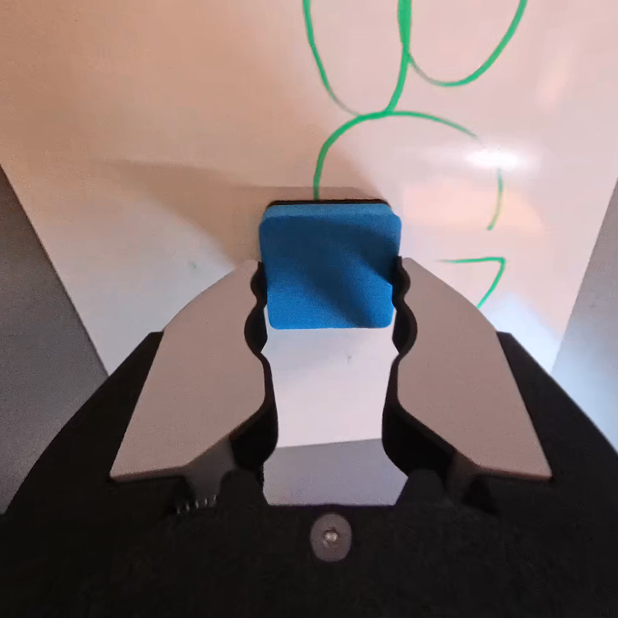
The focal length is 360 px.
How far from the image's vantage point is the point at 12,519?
0.060m

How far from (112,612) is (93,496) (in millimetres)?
20

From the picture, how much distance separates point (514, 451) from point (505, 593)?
0.025m

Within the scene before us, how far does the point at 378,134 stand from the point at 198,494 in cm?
12.1

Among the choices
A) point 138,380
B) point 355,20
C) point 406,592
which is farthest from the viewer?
point 355,20

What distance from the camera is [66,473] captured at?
0.066m

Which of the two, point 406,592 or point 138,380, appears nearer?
point 406,592

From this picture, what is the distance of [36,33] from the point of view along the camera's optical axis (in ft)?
0.362

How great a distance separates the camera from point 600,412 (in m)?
0.210

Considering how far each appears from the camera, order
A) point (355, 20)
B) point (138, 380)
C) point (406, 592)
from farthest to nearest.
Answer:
point (355, 20)
point (138, 380)
point (406, 592)

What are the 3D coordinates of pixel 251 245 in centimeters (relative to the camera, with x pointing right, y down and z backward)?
(-2.3, -2.8, -15.0)

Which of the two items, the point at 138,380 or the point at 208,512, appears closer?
the point at 208,512

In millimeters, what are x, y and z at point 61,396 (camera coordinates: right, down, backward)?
(-128, 44, -199)

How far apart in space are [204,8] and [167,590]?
5.51 inches

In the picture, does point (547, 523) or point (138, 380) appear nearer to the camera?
point (547, 523)

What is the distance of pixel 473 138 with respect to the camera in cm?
12.4

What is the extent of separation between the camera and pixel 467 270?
0.509ft

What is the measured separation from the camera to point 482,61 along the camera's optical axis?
0.111 metres

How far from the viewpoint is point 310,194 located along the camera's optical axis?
137mm

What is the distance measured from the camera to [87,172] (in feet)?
0.439

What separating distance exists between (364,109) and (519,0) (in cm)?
5.6

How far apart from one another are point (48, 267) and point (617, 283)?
0.836 feet

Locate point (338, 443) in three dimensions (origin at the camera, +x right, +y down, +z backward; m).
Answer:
(0.019, 0.081, -0.223)
